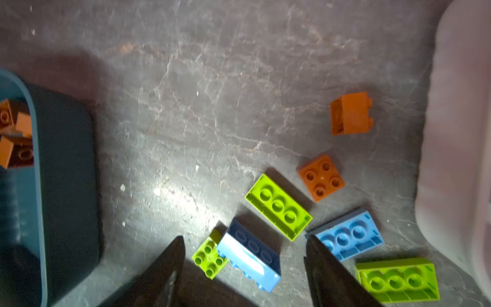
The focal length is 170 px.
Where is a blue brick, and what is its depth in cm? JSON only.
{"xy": [249, 254], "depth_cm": 16.3}
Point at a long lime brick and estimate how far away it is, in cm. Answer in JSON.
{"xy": [282, 210], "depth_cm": 17.7}
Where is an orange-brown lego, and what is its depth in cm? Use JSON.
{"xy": [319, 174], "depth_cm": 16.2}
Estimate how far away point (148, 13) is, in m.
0.20
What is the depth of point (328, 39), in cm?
17.4
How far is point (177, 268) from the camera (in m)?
0.09
